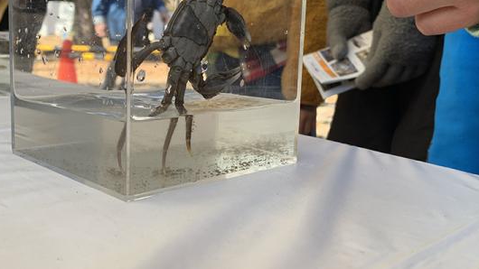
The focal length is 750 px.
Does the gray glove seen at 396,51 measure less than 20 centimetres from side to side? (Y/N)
Y.
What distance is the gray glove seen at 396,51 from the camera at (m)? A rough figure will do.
Roughly 1.10 metres from the viewpoint.
